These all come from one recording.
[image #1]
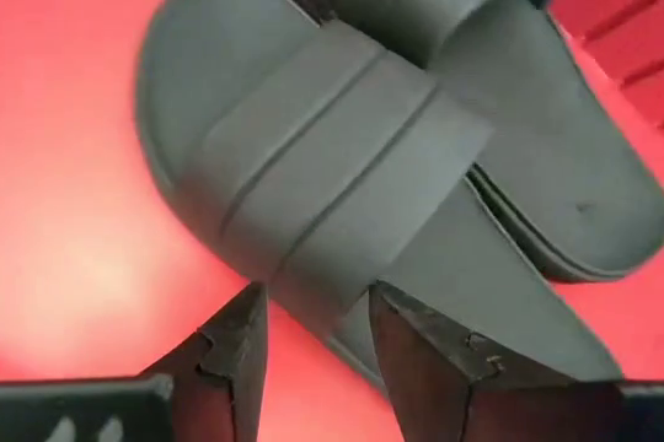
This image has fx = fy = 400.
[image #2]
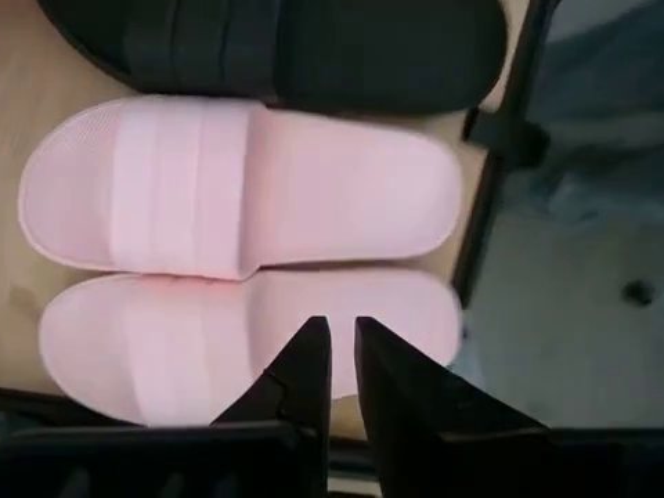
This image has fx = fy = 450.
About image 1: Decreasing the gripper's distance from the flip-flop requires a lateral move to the right.
